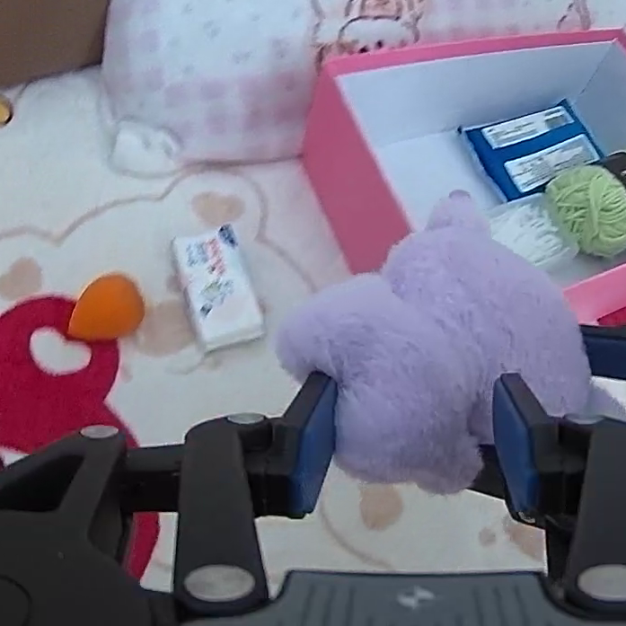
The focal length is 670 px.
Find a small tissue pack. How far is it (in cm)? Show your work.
Position in the image: (218, 290)
Edges: (186, 297), (251, 278)
Apparent size = sqrt((251 - 186)^2 + (297 - 278)^2) = 68 px
Actual size: about 4.5 cm
Depth = focal length * actual size / apparent size = 670 * 4.5 / 68 = 44.3 cm
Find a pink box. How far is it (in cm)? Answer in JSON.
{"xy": [371, 209], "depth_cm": 41.8}
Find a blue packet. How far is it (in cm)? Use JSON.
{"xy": [533, 146], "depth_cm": 57.0}
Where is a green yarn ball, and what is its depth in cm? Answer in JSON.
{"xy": [618, 196], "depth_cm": 49.3}
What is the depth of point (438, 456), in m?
0.150
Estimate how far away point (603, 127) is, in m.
0.607
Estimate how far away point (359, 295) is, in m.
0.165
